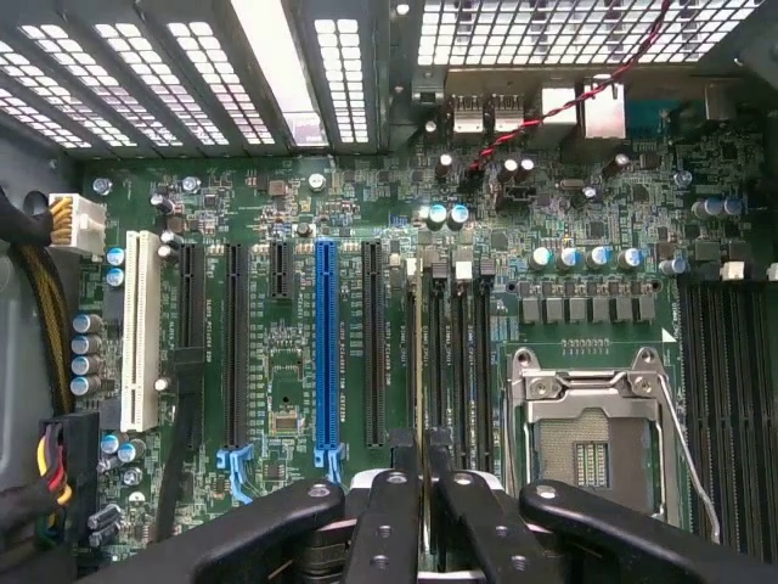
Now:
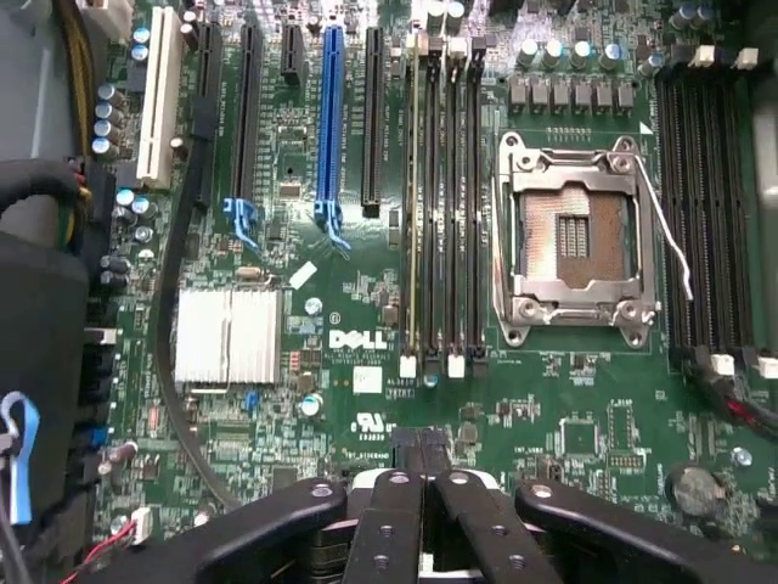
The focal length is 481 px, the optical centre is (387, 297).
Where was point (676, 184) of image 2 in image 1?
[702, 402]
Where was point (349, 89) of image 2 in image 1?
[345, 303]
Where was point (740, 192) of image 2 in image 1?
[771, 410]
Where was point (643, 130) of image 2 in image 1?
[666, 338]
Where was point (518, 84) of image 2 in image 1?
[530, 293]
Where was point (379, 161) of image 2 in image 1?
[382, 388]
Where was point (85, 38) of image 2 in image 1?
[54, 277]
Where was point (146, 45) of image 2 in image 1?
[121, 269]
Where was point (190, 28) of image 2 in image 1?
[168, 250]
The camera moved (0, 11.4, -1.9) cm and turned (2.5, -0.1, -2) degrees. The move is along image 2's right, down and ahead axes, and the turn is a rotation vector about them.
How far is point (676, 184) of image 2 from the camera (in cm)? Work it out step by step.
In image 1: (702, 402)
Lens distortion: small
With the camera's turn undone = (702, 402) rotated by (-2.5, 0.1, 2) degrees = (702, 435)
Disparity in y = 435 - 184 = 251 px
Pixels from centre = 435 - 297 = 138 px
Depth = (focal length * move down - pixels from centre * move ahead) / disparity = (481 * 11.4 - 138 * (-1.9)) / 251 = (5483.4 - (-262.2)) / 251 = 5745.6 / 251 = 22.9 cm
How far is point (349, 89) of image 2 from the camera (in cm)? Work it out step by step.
In image 1: (345, 303)
Lens distortion: small
With the camera's turn undone = (345, 303) rotated by (-2.5, 0.1, 2) degrees = (345, 323)
Disparity in y = 323 - 89 = 234 px
Pixels from centre = 323 - 297 = 26 px
Depth = (focal length * move down - pixels from centre * move ahead) / disparity = (481 * 11.4 - 26 * (-1.9)) / 234 = (5483.4 - (-49.4)) / 234 = 5532.8 / 234 = 23.6 cm
